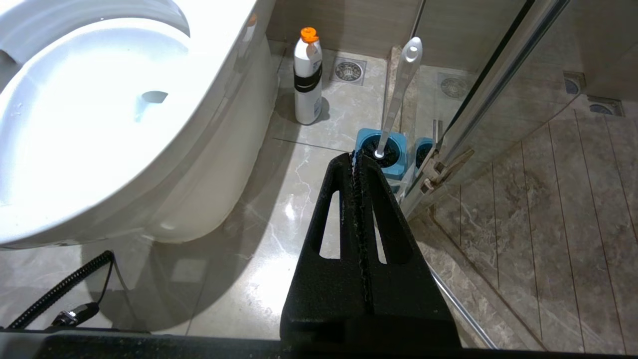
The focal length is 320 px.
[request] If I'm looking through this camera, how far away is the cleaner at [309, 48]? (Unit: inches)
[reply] 25.4
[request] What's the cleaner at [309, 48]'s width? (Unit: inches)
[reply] 2.4
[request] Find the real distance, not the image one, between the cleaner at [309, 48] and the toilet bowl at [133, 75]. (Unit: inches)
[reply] 13.1
